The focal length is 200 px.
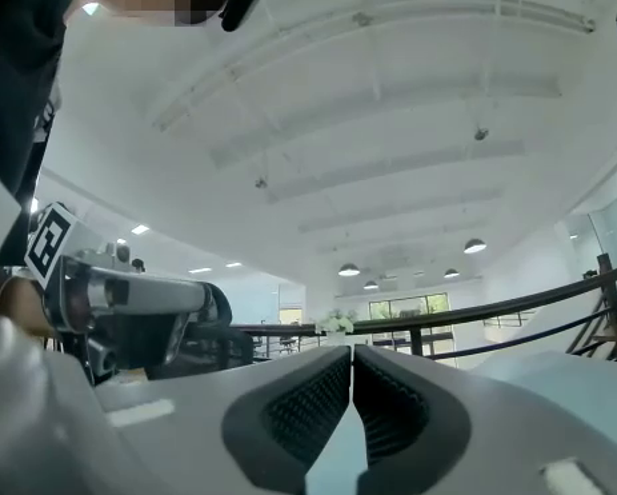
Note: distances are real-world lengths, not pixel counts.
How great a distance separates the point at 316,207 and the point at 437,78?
3858 mm

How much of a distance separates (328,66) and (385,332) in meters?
3.00

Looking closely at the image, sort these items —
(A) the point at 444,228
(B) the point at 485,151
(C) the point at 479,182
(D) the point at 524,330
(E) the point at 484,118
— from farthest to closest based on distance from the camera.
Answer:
(A) the point at 444,228
(C) the point at 479,182
(B) the point at 485,151
(E) the point at 484,118
(D) the point at 524,330

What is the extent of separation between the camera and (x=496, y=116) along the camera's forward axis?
2.14 metres

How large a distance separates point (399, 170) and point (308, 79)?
2496mm

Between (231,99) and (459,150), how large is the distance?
407.1 cm

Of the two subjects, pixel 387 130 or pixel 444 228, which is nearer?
pixel 387 130

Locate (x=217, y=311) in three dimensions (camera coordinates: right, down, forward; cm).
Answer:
(-34.1, 23.3, 72.5)

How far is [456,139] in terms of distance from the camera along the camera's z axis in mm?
2825

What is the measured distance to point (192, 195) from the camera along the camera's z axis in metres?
3.73

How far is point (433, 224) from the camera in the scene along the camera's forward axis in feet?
17.49

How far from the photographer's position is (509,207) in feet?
11.53

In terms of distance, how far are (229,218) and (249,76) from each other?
9.750 feet

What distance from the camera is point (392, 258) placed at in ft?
22.63

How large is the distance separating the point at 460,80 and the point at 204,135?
404.3 centimetres

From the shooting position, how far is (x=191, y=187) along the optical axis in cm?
364.3

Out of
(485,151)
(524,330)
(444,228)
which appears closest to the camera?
(524,330)

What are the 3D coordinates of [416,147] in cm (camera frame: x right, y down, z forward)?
(195.9, -192.0, 320.8)

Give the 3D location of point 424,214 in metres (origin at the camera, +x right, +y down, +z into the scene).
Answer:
(3.153, -0.945, 4.905)

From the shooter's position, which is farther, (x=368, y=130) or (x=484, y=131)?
(x=368, y=130)

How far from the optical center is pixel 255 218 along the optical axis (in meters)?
5.00

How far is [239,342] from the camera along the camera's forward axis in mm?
657

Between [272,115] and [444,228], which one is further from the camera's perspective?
[444,228]
